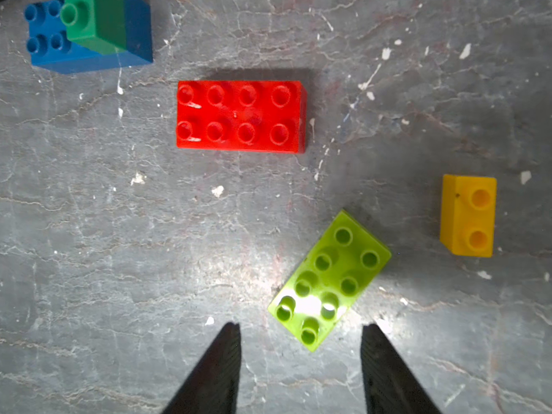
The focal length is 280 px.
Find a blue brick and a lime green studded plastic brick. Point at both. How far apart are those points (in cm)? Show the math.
Blue brick: at (61, 55), depth ≈ 14.6 cm
Lime green studded plastic brick: at (349, 256), depth ≈ 13.6 cm
Gap across the image ≈ 17.3 cm
Depth gap = 14.6 − 13.6 = 1.0 cm
Total distance = √(gap across the image² + depth gap²) = √(17.3² + 1.0²) = 17.3 cm
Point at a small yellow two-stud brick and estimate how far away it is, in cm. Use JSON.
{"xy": [469, 193], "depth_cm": 11.5}
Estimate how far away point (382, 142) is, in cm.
14.1
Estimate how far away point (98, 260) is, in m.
0.175
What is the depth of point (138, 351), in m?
0.172
